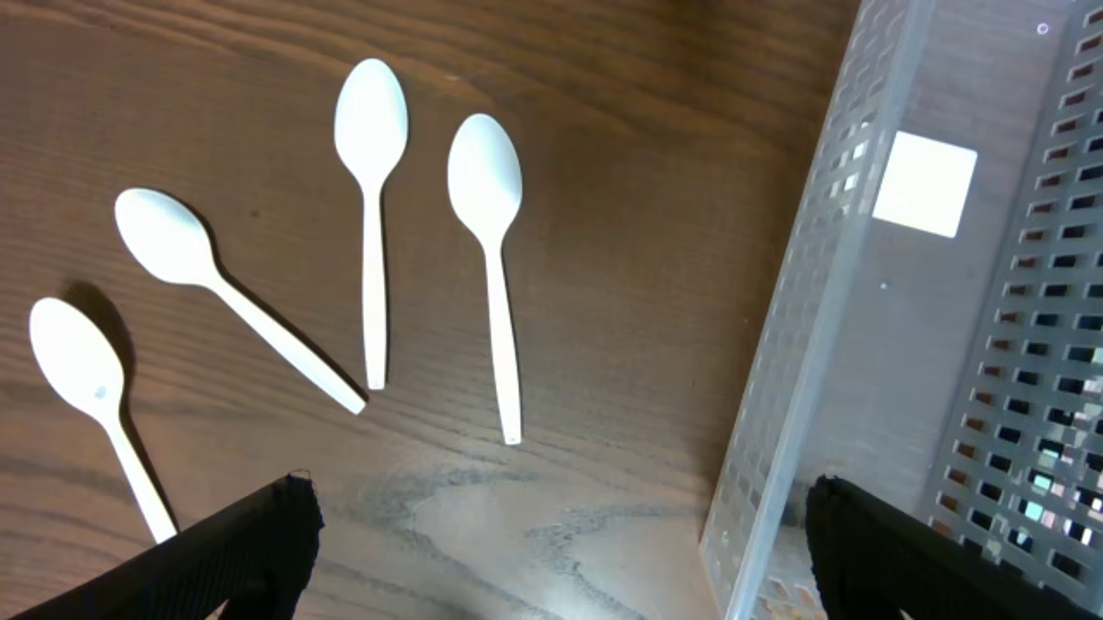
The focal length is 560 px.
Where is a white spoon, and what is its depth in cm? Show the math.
Location: (369, 123)
Edge pixels: (371, 59), (371, 388)
Span in the image = 388 - 59 = 329 px
Real span ≈ 16.8 cm
Distance from the camera = focal length × real span / span in the image = 560 × 16.8 / 329 = 28.6 cm
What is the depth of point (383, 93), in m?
0.282
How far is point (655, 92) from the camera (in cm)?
28.4
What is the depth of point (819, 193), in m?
0.255
